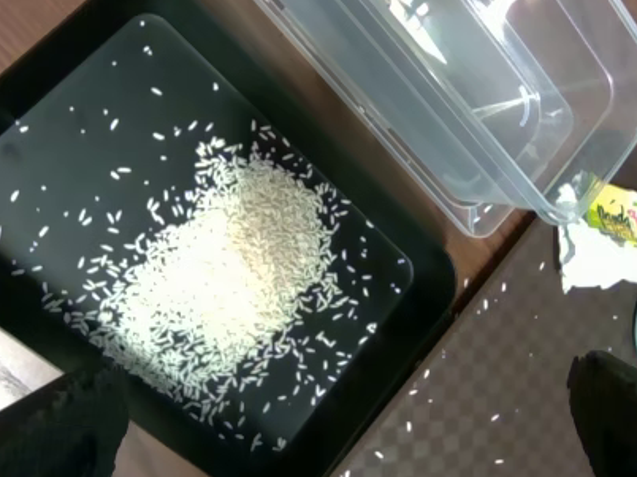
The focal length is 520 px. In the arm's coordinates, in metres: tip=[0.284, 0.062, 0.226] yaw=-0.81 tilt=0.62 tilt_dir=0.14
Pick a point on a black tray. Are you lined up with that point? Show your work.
Black tray: at (84, 78)
Where the gripper would land if lowered vertically: (194, 266)
Offset right in the picture ~ -0.062 m
Offset up in the picture ~ 0.107 m
Picture right, in the arm's axes = (cos(yaw), sin(yaw)) = (cos(-0.81), sin(-0.81)) = (0.689, -0.724)
Picture up, in the arm's axes = (-sin(yaw), cos(yaw)) = (0.724, 0.689)
Move = offset right * picture right + offset up * picture up = -0.062 * (0.689, -0.724) + 0.107 * (0.724, 0.689) = (0.035, 0.119) m
Target = tip + move = (0.284, 0.062) + (0.035, 0.119) = (0.319, 0.181) m
Length of the move = sqrt(0.035**2 + 0.119**2) = 0.124 m
Lined up (within 0.02 m)? 0.124 >= 0.02, so no
